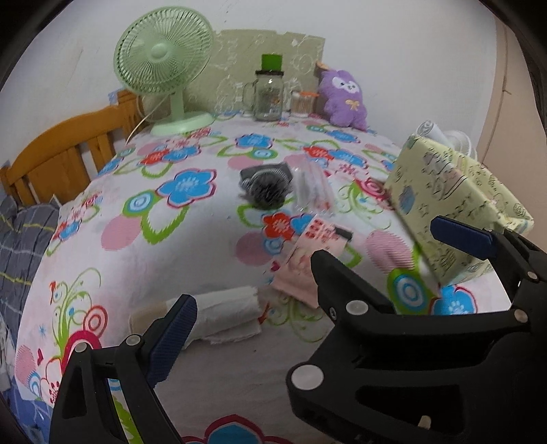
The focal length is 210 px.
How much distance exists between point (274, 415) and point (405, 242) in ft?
0.679

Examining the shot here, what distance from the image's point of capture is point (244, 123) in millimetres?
458

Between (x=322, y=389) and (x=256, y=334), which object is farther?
(x=256, y=334)

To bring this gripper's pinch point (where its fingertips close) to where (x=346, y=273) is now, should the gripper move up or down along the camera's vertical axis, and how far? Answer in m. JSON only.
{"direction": "up", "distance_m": 0.022}

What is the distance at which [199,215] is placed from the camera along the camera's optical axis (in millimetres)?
211

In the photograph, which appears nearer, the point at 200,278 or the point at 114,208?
the point at 200,278

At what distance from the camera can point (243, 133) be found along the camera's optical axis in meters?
0.399

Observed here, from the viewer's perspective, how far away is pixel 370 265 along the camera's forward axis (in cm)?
17.9

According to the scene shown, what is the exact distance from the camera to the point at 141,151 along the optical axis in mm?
344

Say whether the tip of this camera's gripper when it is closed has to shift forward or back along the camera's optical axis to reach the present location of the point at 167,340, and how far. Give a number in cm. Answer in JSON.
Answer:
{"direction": "back", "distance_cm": 5.7}

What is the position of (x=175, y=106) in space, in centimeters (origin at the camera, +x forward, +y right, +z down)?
(40.5, -25.1, -33.2)

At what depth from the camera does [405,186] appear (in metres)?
0.209

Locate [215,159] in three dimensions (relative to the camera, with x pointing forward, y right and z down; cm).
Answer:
(30.6, -9.4, -12.5)

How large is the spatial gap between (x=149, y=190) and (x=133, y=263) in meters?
0.127

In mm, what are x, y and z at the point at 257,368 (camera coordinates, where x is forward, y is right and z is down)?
(115, -11, 82)

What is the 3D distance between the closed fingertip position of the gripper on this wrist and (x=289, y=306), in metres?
0.024

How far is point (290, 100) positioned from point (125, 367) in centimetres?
70.4

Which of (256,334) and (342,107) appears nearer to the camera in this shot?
(256,334)

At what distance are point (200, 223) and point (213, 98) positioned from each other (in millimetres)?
525

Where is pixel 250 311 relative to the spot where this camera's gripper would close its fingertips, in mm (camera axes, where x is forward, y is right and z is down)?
(-3, -16, 11)

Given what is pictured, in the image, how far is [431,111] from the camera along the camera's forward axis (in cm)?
60.6

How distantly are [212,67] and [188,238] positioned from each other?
0.565 meters

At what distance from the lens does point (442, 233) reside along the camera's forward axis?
120mm

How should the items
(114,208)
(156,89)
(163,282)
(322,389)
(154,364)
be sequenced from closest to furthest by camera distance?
(322,389), (154,364), (163,282), (114,208), (156,89)

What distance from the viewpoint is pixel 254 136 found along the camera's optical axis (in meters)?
0.386

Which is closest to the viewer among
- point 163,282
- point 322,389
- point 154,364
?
point 322,389

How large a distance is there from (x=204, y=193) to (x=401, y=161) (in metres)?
0.244
